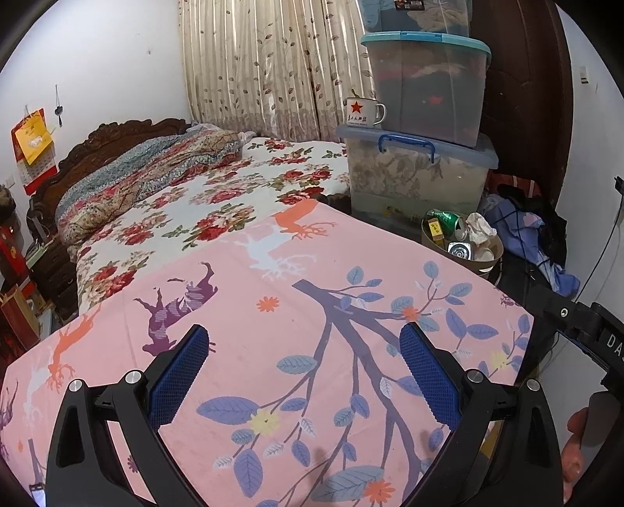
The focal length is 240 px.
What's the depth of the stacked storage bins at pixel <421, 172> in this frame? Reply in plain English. Its depth is about 0.548m.
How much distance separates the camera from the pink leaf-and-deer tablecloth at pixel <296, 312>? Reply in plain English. About 0.334m from the camera.
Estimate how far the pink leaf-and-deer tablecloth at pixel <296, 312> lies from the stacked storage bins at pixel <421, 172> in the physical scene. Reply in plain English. Somewhere around 0.492m.
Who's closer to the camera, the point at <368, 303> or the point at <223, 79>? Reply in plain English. It looks like the point at <368, 303> is nearer.
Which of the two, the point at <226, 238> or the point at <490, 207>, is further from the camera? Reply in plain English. It's the point at <490, 207>.
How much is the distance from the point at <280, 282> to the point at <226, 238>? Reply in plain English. About 0.226m apart.
